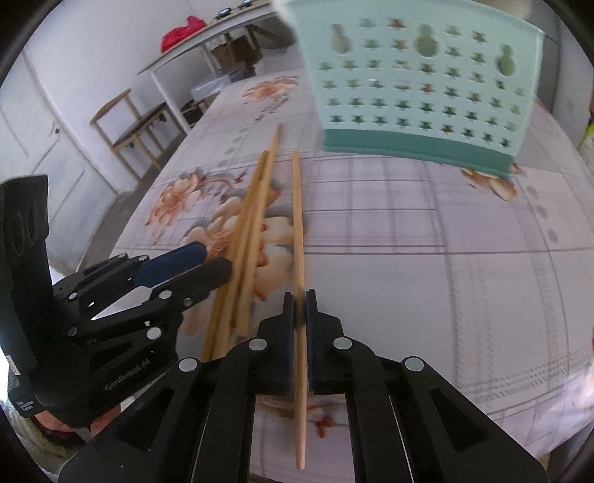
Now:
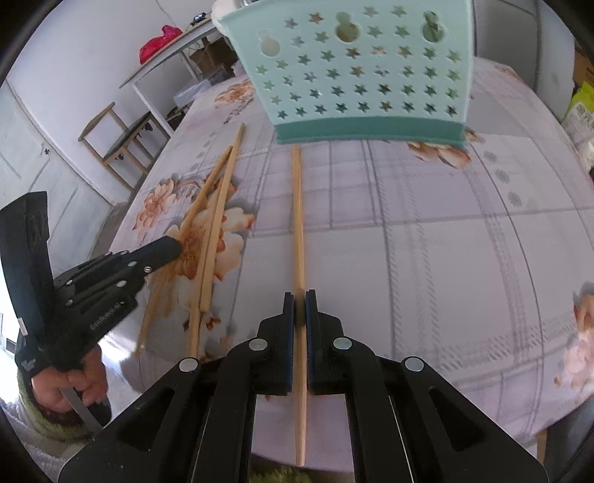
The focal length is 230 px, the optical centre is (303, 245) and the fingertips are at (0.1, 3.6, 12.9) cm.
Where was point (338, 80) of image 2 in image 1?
[405, 93]
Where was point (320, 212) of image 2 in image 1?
[380, 233]
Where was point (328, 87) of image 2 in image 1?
[393, 99]
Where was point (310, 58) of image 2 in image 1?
[382, 64]
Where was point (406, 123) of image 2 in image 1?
[462, 149]
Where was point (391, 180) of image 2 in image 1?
[449, 206]
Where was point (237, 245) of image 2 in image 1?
[282, 260]
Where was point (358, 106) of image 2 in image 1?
[420, 124]
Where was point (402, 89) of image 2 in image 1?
[466, 115]
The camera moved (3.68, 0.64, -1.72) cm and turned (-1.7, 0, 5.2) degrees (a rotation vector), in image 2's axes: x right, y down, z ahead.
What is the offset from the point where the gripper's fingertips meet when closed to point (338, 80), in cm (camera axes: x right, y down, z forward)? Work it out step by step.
Same point in image 1: (405, 93)
Lens distortion: too large to triangulate
Estimated depth ~ 13.9 cm
Right of the camera ~ 2.6 cm
Down from the camera ~ -12.5 cm
From the fingertips = (right, down, depth) - fingertips = (2.6, -12.5, 13.9) - (0.1, 3.6, 12.9) = (2.5, -16.1, 1.0) cm
Between the fingers? no
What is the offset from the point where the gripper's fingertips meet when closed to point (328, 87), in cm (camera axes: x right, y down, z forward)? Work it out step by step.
Same point in image 1: (393, 99)
Lens distortion: too large to triangulate
Estimated depth ~ 14.8 cm
Right of the camera ~ 2.0 cm
Down from the camera ~ -12.4 cm
From the fingertips = (right, down, depth) - fingertips = (2.0, -12.4, 14.8) - (0.1, 3.6, 12.9) = (1.9, -16.0, 1.9) cm
Between the fingers? no
